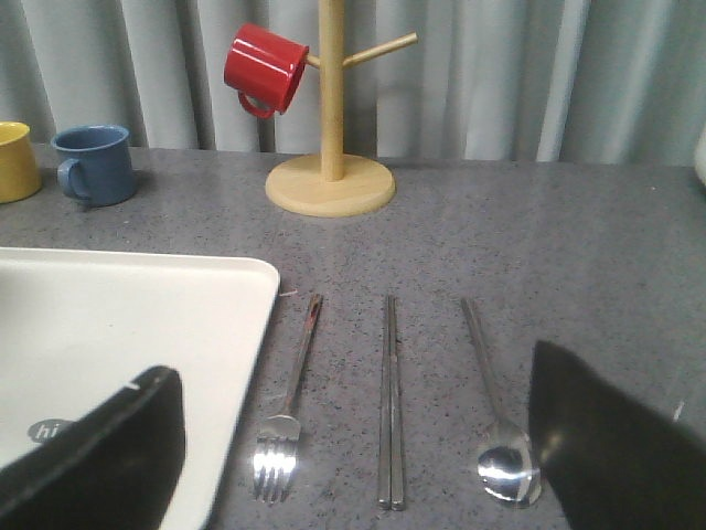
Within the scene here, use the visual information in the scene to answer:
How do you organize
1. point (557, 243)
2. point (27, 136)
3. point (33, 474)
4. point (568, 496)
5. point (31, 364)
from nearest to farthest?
point (33, 474)
point (568, 496)
point (31, 364)
point (557, 243)
point (27, 136)

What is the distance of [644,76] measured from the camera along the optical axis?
640 mm

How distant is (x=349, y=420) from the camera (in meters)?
0.35

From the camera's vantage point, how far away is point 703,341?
16.13 inches

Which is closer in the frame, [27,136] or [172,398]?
[172,398]

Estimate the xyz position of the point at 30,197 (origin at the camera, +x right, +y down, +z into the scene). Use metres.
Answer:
(-0.351, -0.061, 0.603)

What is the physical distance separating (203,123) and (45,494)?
0.71 m

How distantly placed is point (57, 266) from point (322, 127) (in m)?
0.29

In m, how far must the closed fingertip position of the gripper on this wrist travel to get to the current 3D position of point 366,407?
0.25

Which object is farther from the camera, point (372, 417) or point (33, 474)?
point (372, 417)

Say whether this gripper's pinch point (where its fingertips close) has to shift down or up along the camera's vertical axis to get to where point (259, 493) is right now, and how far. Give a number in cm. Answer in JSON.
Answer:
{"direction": "down", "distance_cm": 10.2}

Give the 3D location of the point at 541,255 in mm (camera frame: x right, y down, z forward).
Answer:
(179, 3, 510)

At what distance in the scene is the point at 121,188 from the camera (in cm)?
59.2

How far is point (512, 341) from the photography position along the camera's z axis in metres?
0.41

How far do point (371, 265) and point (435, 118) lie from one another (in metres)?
0.28

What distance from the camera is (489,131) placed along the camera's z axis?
0.68 m

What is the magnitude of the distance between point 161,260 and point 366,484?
0.28 metres

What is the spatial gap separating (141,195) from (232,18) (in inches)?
9.39

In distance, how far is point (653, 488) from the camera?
75mm

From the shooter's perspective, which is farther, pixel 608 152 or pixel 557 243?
pixel 608 152

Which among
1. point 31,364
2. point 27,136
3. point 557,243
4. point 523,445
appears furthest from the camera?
point 27,136

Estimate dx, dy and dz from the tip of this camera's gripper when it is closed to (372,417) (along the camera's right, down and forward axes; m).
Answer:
(0.012, 0.074, 0.232)

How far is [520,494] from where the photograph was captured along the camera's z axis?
304mm

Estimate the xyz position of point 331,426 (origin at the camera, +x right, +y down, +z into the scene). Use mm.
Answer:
(-11, 110, 343)

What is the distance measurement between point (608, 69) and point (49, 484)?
2.369 ft

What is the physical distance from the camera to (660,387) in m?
0.37

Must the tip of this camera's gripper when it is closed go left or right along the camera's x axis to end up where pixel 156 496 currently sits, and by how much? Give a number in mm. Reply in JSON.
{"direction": "left", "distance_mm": 39}
